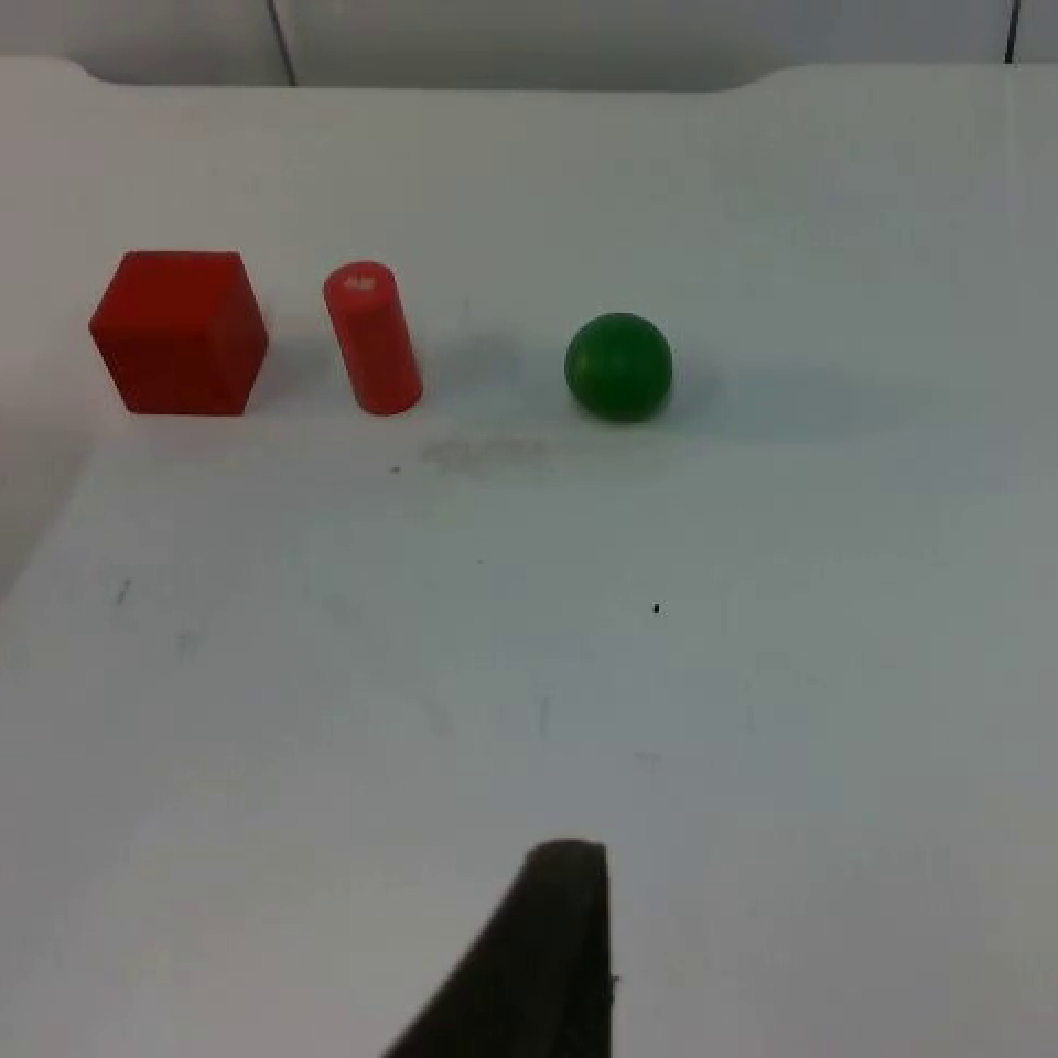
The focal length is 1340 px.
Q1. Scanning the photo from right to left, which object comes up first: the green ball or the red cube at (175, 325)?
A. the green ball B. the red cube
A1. A

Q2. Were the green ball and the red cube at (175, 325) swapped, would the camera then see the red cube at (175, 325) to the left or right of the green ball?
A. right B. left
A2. A

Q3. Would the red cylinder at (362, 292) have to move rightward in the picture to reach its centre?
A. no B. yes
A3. B

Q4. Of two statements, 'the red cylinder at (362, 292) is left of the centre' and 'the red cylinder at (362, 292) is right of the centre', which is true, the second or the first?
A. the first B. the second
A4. A

